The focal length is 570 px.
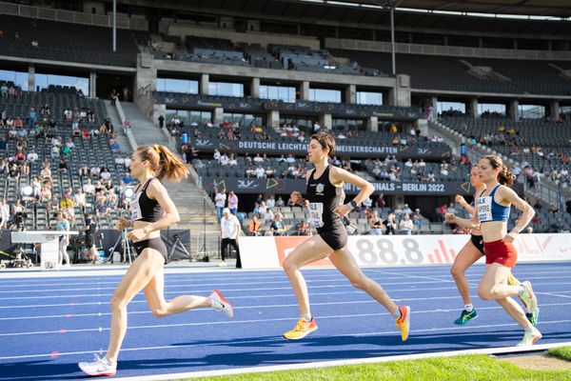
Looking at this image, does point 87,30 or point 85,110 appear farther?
point 87,30

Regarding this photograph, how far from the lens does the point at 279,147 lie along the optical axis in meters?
37.9

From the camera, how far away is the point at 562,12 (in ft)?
191

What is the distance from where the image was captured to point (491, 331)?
6.80 m

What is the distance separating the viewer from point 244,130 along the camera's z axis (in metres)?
39.9

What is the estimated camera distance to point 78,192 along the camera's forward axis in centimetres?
2262

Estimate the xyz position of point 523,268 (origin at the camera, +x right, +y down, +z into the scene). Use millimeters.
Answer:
(7264, 2363, 17281)

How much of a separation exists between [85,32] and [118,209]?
3297 cm

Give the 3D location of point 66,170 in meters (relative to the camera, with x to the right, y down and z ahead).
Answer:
(-10.04, -0.94, 25.95)

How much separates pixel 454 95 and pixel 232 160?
31.8 meters

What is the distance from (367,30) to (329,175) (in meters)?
59.1

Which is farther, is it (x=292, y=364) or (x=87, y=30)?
(x=87, y=30)

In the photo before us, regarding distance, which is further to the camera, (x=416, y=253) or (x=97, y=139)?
(x=97, y=139)

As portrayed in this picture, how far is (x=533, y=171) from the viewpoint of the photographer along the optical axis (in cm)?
3772

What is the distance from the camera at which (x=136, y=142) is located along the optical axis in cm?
3459

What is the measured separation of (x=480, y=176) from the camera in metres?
6.47

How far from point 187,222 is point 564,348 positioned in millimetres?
20958

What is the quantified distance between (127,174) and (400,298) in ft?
65.1

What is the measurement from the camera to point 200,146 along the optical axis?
35438 mm

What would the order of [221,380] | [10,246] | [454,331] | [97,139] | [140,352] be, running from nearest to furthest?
[221,380] < [140,352] < [454,331] < [10,246] < [97,139]

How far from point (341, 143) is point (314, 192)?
3437 centimetres

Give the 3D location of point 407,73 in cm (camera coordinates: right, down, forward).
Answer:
(1220, -1163, 5656)

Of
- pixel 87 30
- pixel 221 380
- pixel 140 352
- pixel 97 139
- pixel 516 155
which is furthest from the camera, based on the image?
pixel 87 30
